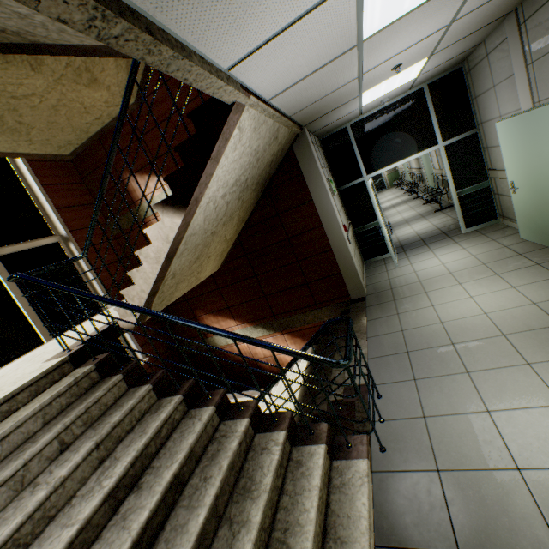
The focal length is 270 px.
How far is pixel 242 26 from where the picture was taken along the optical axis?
1604 millimetres

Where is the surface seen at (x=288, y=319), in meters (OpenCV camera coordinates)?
(0.31, 0.99, 6.06)

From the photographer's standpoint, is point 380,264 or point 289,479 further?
point 380,264

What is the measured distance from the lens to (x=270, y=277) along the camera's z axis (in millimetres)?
5855

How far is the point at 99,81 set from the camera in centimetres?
433

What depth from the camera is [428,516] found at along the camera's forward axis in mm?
1852

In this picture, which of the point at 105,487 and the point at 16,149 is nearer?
the point at 105,487

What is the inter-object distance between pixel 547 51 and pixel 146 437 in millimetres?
5892

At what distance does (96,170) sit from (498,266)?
8.07 m

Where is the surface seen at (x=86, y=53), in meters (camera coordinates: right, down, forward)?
(-1.27, -1.49, 1.85)

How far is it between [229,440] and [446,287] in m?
3.99

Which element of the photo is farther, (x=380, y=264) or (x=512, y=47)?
(x=380, y=264)

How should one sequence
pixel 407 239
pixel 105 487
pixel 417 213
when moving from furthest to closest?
pixel 417 213 > pixel 407 239 > pixel 105 487

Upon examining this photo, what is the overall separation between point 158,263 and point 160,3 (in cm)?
237

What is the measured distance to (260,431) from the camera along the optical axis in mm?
2465

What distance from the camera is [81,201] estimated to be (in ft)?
20.2

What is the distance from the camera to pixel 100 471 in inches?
79.6

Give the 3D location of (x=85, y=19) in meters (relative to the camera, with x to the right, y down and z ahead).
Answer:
(-0.72, -0.98, 1.05)

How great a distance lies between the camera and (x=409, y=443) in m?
2.36

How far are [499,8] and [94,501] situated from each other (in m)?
6.12

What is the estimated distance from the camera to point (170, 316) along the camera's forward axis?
242 centimetres

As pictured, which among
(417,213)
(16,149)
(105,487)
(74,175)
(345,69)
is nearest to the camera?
(105,487)

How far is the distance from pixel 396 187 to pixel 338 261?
16.8 m
